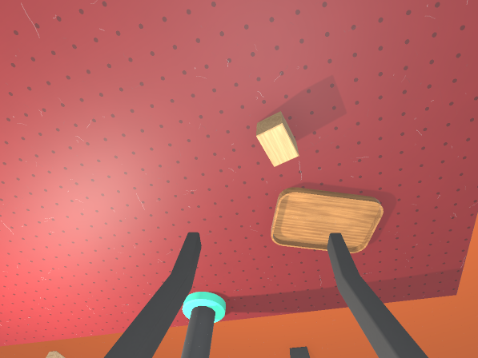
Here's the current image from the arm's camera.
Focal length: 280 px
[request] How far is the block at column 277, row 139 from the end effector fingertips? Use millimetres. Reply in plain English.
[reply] The separation between the fingertips and the block at column 277, row 139 measures 219 millimeters.
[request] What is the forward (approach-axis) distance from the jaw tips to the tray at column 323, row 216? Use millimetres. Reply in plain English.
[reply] Projected onto the approach axis, the distance from the fingertips to the tray at column 323, row 216 comes to 255 millimeters.
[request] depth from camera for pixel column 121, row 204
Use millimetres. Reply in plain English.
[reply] Measured from the camera, pixel column 121, row 204 is 458 millimeters away.
